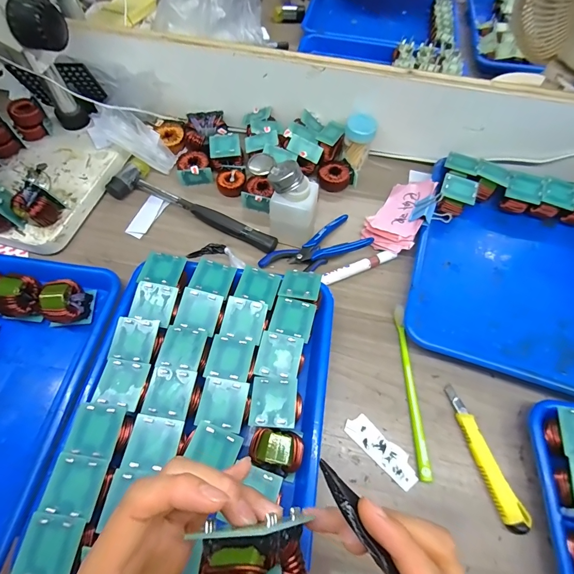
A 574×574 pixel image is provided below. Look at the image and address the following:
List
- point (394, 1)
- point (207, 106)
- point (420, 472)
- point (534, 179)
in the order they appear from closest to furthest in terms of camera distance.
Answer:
point (420, 472) → point (534, 179) → point (207, 106) → point (394, 1)

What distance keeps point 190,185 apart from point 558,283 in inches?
21.52

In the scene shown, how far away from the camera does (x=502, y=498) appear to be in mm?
332

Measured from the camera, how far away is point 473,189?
1.568 ft

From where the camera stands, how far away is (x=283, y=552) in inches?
6.05

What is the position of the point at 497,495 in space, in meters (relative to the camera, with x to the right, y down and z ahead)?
(0.207, 0.206, 0.334)

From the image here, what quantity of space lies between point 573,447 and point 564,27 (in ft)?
1.861

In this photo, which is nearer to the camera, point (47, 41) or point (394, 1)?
point (47, 41)

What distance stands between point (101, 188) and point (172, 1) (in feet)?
1.031

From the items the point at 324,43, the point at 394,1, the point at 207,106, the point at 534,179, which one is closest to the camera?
the point at 534,179

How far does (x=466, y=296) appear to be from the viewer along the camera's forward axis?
451 millimetres

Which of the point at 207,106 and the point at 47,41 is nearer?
the point at 47,41

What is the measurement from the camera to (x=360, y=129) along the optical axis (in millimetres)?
505

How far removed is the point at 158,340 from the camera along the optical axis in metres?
0.362

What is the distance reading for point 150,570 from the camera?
0.555ft

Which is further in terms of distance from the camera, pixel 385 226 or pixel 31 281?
pixel 385 226

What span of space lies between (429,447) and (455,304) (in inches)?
7.27

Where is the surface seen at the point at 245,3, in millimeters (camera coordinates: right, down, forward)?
(-73, -497, 594)

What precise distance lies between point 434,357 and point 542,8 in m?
0.548

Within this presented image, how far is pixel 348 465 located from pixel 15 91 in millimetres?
818

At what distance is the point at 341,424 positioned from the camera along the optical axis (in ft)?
1.203

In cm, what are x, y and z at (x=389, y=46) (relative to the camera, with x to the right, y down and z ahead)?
(21.1, -49.6, 69.9)

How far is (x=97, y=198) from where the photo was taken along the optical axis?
50.5cm
